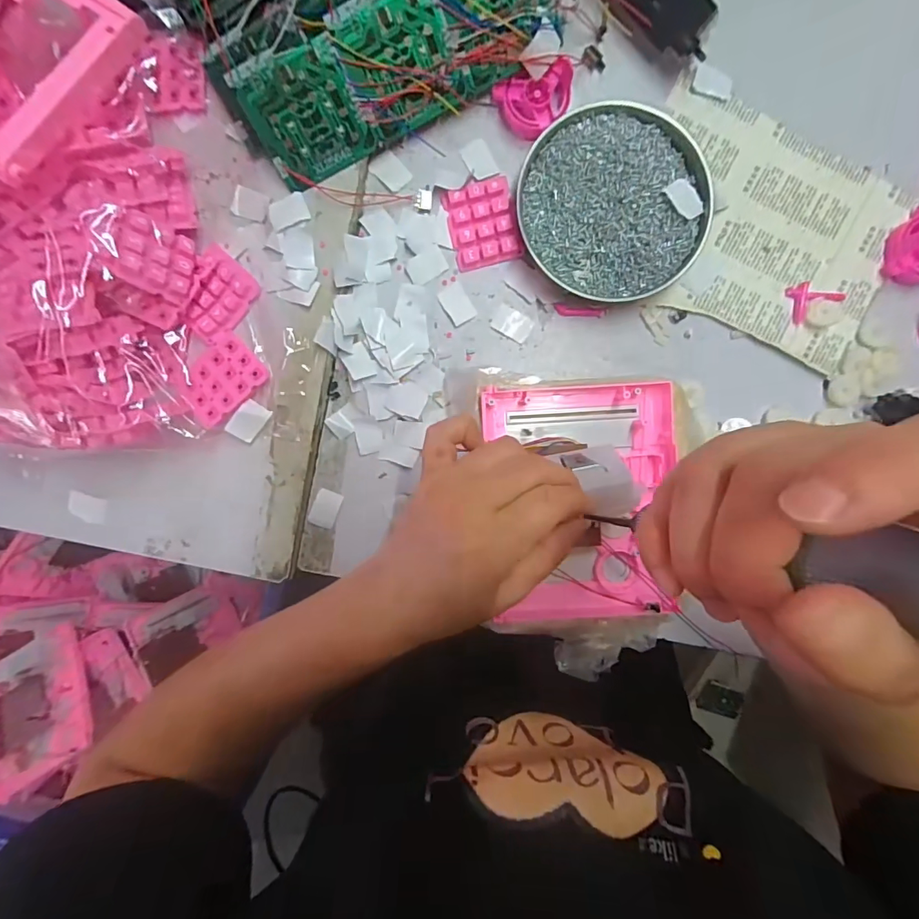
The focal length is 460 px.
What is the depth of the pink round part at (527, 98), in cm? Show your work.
Endpoints: (492, 102), (573, 65)
True size ≈ 6.5 cm
Size in the image = √((573 − 492)² + (102 − 65)²) = 89 px
Depth = focal length × true size ÷ size in the image = 460 × 6.5 ÷ 89 = 33.6 cm
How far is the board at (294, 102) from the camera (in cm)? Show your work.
Endpoints: (263, 55), (320, 181)
True size ≈ 9.5 cm
Size in the image = √((320 − 263)² + (181 − 55)²) = 138 px
Depth = focal length × true size ÷ size in the image = 460 × 9.5 ÷ 138 = 31.7 cm
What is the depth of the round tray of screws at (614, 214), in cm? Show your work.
Endpoints: (614, 100), (614, 304)
True size ≈ 14.9 cm
Size in the image = 304 − 100 = 204 px
Depth = focal length × true size ÷ size in the image = 460 × 14.9 ÷ 204 = 33.6 cm
